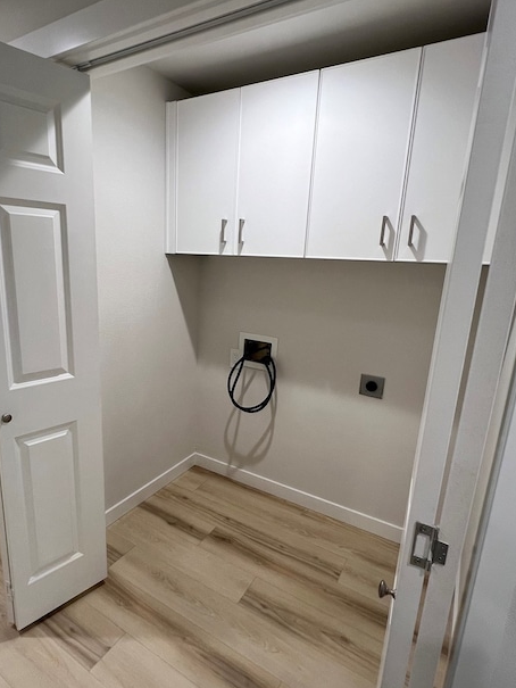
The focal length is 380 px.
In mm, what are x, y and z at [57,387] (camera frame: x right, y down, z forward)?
(-785, 167, 1390)

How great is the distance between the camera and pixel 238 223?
6.41ft

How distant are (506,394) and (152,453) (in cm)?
204

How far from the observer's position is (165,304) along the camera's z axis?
7.44ft

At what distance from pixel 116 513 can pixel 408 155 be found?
2345 millimetres

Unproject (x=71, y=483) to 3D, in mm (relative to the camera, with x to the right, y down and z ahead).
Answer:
(-792, 587, 1507)

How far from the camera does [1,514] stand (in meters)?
1.30

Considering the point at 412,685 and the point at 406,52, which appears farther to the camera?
the point at 406,52

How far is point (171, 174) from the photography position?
6.86ft

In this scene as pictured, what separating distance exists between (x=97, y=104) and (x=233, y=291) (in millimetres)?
1208

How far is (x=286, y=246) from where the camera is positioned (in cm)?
187

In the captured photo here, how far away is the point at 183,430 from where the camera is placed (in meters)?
2.61

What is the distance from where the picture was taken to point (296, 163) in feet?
5.92

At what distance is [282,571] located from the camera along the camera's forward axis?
1917 mm

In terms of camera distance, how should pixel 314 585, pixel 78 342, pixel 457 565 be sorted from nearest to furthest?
pixel 457 565, pixel 78 342, pixel 314 585

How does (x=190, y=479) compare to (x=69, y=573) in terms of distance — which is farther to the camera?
(x=190, y=479)

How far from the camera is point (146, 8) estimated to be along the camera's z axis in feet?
3.33

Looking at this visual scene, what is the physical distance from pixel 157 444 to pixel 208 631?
110 centimetres

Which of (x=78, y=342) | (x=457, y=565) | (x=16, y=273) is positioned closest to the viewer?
(x=457, y=565)

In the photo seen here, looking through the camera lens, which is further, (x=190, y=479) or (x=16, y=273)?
(x=190, y=479)

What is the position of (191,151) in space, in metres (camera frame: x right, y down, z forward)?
(-0.37, -1.05, 2.03)

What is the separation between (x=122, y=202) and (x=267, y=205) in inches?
29.3

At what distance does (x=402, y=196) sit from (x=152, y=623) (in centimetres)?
208
